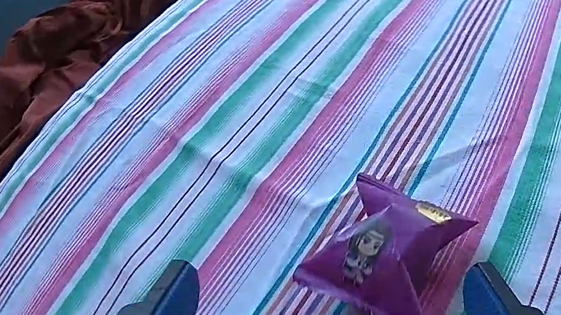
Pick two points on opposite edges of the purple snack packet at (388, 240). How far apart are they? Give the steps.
Physical size ≈ 4.8 cm
Edge pixels: (358, 306), (408, 197)
Size in pixels = sqrt((408 - 358)^2 + (306 - 197)^2) = 120 px
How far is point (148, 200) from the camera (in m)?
0.214
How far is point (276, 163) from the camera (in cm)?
21.3
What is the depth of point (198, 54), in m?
0.292
